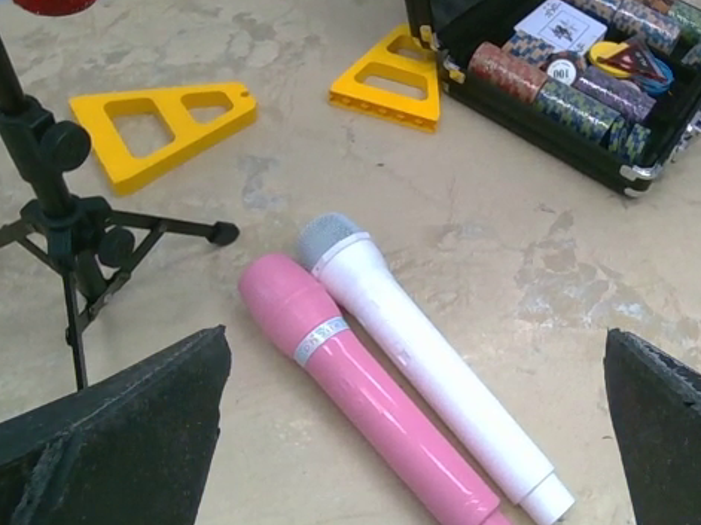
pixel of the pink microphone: (383, 409)
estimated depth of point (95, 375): 15.7 inches
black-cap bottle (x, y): Black-cap bottle not found
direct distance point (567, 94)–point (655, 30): 7.0 inches
